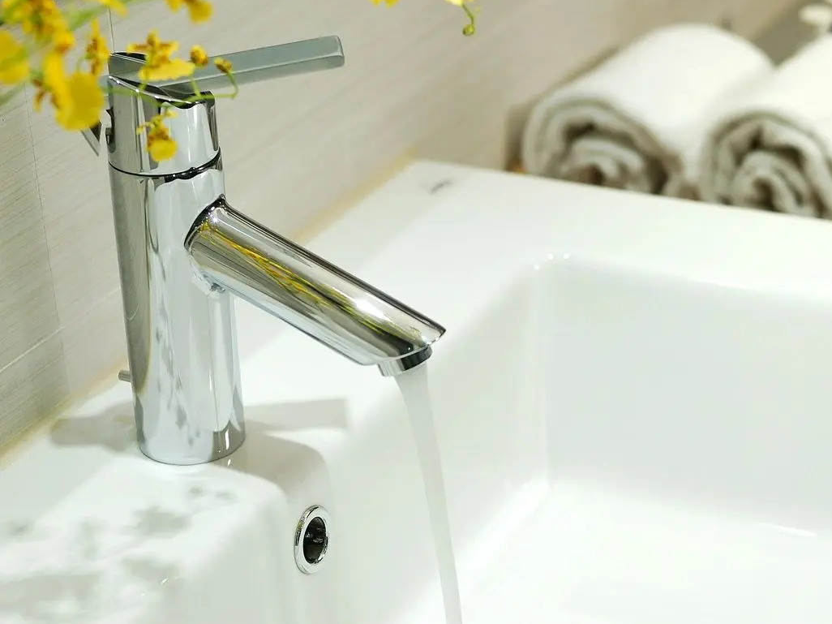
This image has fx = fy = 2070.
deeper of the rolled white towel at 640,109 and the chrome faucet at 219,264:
the rolled white towel
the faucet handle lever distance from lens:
92.0 centimeters
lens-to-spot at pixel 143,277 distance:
96.9 centimeters
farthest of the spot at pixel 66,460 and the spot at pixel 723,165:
the spot at pixel 723,165
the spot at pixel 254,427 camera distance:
103.0 centimeters
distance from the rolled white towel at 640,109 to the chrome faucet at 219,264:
41.8 centimeters
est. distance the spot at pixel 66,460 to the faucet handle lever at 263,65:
22.7 centimeters
